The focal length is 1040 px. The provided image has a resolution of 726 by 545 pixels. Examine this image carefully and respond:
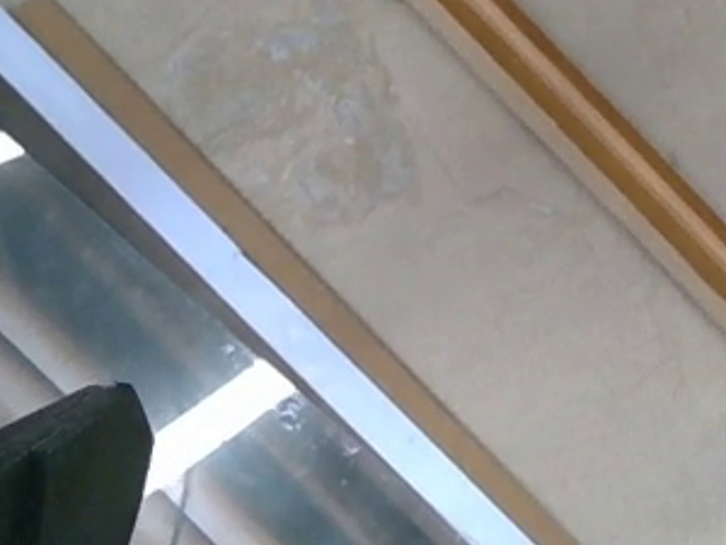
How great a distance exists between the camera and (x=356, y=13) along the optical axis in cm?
38.4

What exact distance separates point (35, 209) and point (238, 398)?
0.098 m

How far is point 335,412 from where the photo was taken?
383 mm

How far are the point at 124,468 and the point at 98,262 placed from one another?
24.7cm

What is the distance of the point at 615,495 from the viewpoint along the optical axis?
383mm

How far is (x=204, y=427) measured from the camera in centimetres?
38.4

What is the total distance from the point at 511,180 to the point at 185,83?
0.124 meters

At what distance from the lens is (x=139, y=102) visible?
1.261 feet

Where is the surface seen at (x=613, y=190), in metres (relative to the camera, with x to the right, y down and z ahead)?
(0.094, -0.031, 0.381)

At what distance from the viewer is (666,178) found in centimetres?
38.1

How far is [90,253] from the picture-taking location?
384 mm

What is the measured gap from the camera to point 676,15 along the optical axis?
38.0 centimetres

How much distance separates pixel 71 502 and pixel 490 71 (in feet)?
0.935

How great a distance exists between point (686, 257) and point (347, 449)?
14.4 cm

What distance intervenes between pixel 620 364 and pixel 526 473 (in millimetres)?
53

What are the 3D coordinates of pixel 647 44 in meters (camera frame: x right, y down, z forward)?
(0.108, -0.086, 0.380)

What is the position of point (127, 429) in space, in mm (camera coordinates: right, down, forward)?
(-31, 21, 146)

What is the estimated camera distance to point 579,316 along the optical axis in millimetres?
383
